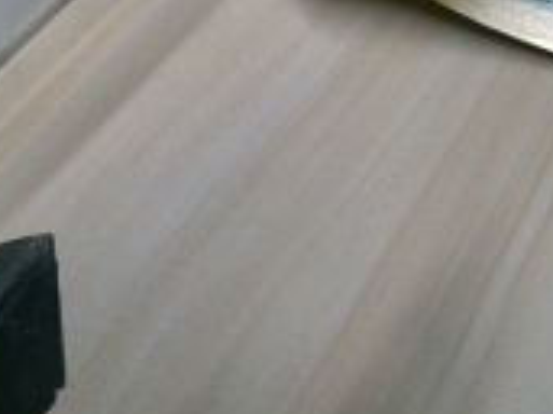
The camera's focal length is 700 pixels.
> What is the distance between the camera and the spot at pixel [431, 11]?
181 mm
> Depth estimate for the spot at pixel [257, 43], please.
173 mm
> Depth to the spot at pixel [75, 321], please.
139 mm
